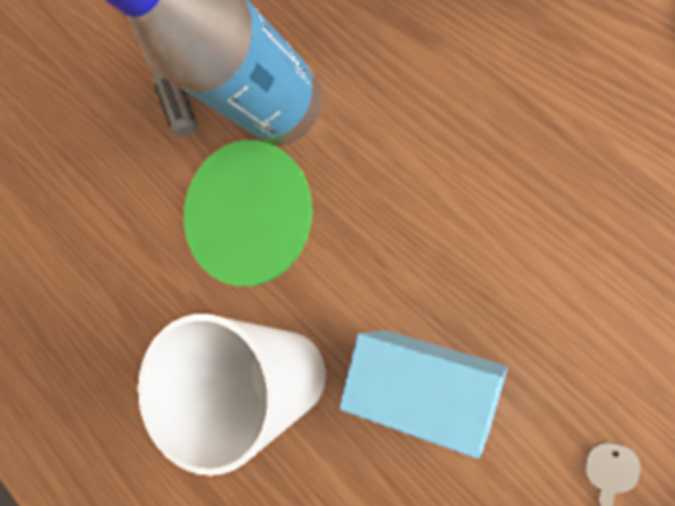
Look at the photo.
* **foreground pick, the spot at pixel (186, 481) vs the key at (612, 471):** The key at (612, 471).
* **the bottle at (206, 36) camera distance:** 25.1 cm.
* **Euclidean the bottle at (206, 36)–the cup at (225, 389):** 20.2 cm.
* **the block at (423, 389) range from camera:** 24.0 cm.
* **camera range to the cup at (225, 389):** 31.4 cm.
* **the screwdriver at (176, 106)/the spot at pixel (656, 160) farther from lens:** The screwdriver at (176, 106).
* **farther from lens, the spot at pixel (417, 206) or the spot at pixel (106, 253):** The spot at pixel (106, 253).
